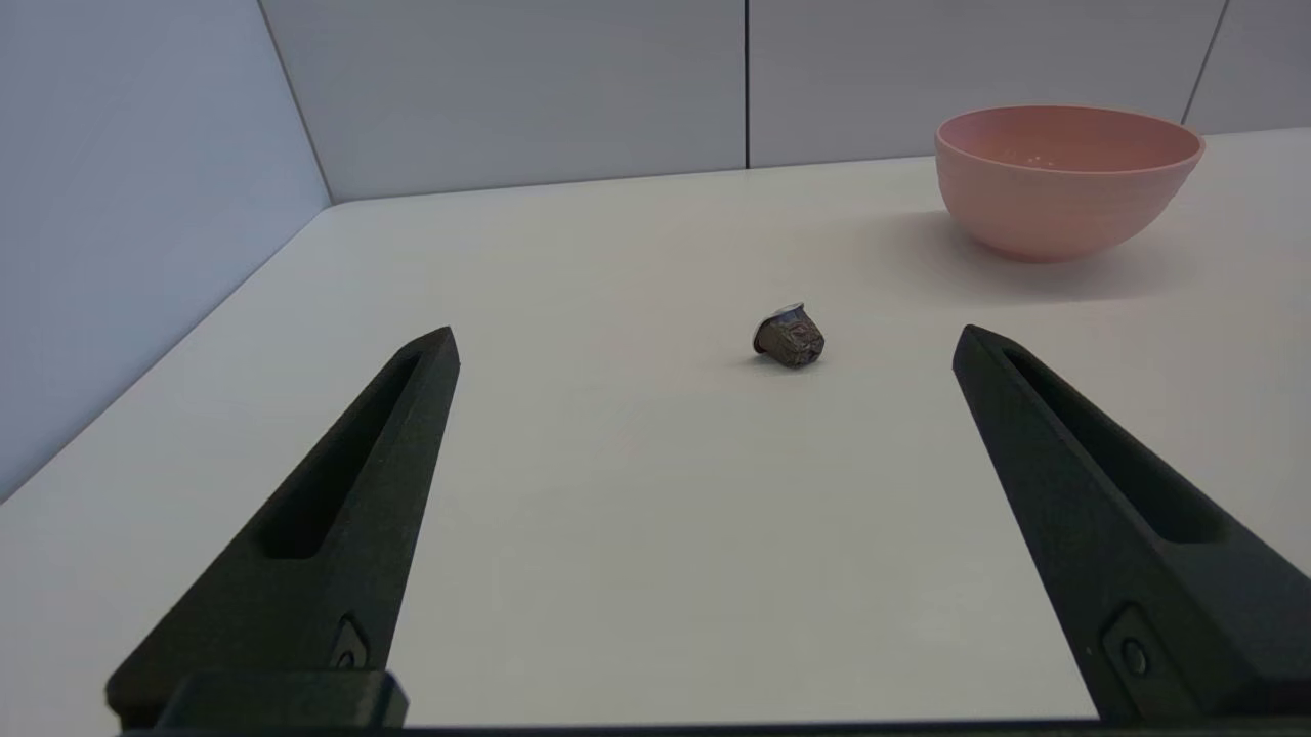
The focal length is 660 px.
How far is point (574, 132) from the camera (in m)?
0.599
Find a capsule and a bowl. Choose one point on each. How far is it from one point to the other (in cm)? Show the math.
Capsule: at (791, 337), depth: about 34.5 cm
Bowl: at (1066, 179), depth: about 36.0 cm
Gap across the image: about 17.8 cm
Depth gap = 36.0 - 34.5 = 1.5 cm
Total distance = sqrt(gap across the image^2 + depth gap^2) = sqrt(17.8^2 + 1.5^2) = 17.9 cm
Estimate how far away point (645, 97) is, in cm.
58.3
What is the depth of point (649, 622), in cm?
23.3
